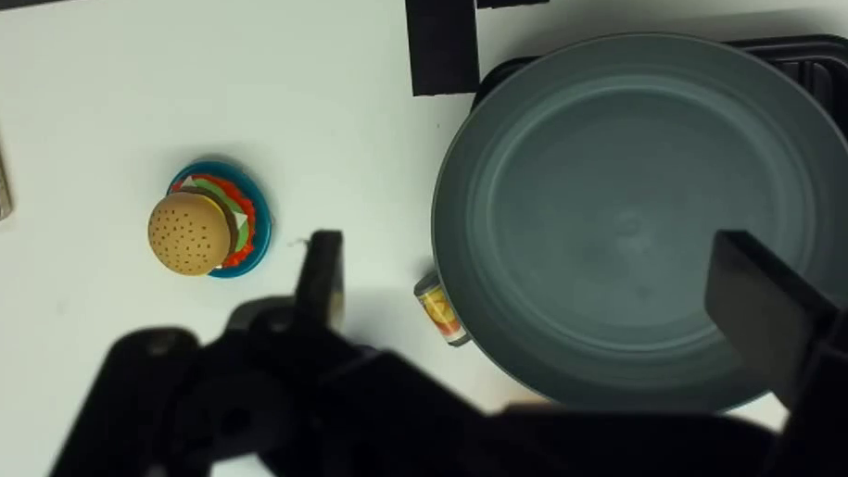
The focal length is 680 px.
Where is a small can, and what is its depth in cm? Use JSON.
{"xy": [429, 289], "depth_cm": 50.4}
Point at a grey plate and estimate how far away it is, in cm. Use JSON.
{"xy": [647, 144], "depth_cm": 44.7}
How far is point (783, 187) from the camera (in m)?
0.423
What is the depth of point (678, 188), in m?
0.450
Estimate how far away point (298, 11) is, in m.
0.518
